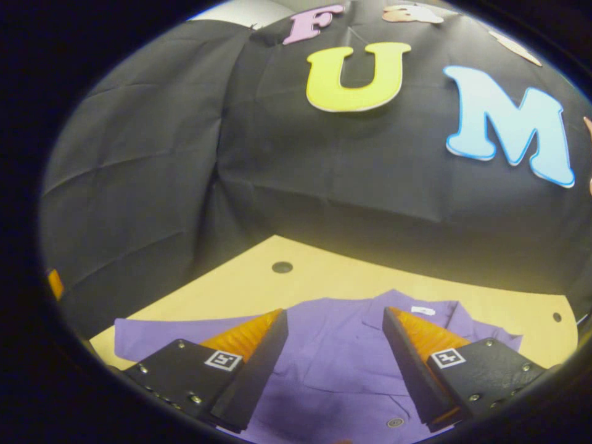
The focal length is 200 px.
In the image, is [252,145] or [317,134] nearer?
[317,134]

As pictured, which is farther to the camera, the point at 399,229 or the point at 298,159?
the point at 298,159

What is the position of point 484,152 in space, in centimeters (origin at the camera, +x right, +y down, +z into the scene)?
(37.3, -17.3, 24.3)

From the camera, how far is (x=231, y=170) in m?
0.700

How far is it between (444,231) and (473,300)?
211mm

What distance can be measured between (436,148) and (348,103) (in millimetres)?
246

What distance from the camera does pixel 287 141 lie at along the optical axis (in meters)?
0.540

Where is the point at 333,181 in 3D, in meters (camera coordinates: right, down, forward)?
(0.092, -0.117, 0.489)

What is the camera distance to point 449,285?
35.5cm

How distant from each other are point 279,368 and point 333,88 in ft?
2.247

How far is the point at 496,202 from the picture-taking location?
0.254 meters

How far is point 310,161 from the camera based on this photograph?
0.514m

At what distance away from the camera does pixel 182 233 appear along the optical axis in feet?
2.686

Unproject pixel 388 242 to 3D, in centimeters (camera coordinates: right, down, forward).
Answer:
(22.5, 5.8, 44.6)

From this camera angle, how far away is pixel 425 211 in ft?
1.209

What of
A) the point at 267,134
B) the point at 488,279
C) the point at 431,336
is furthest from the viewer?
the point at 267,134

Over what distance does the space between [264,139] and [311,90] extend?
0.229m

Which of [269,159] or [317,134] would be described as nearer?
[317,134]

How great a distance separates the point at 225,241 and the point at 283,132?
1.636ft

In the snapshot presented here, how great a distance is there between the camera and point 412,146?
347 millimetres

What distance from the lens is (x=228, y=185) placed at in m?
0.707

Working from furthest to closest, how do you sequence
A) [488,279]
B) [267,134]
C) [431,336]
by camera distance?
1. [267,134]
2. [488,279]
3. [431,336]

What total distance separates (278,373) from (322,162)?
1.709 ft
